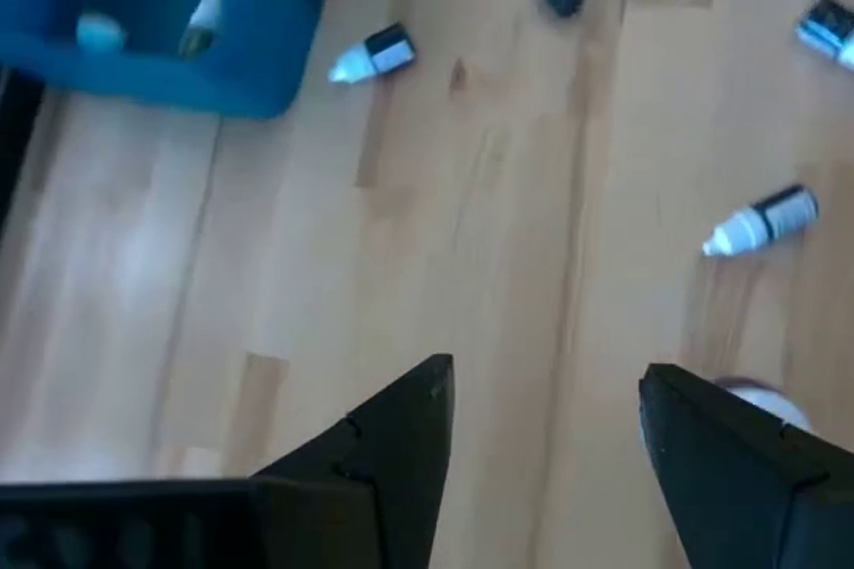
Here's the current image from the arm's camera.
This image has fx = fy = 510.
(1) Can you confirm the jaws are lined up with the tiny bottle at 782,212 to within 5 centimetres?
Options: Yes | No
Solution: No
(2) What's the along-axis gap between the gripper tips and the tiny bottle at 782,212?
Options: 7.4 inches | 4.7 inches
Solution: 4.7 inches
